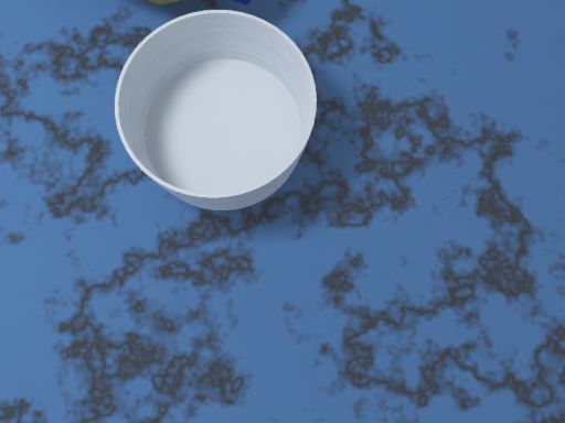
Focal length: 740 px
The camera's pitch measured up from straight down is 14 deg.
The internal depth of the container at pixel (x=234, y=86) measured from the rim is 4.3 cm.
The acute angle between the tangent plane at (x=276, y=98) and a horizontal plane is 0 deg.
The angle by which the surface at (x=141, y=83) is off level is 83 deg.
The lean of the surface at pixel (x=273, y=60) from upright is 8 deg.
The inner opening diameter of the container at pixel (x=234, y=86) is 9.8 cm.
